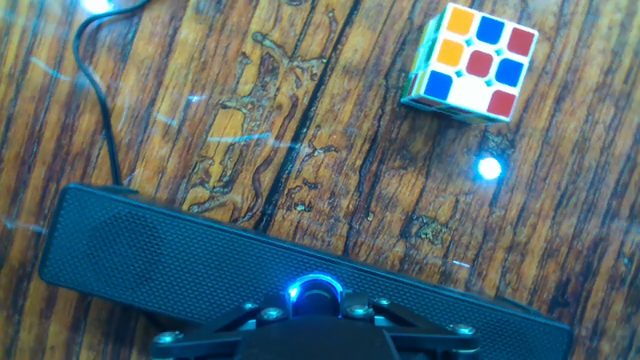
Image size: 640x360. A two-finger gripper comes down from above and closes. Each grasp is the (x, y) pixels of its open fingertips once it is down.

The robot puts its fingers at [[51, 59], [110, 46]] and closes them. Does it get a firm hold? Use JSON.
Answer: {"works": true}

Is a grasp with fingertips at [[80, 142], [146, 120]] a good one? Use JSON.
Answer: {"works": false, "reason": "misses"}

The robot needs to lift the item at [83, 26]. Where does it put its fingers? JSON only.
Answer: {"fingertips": [[67, 73], [111, 64]]}

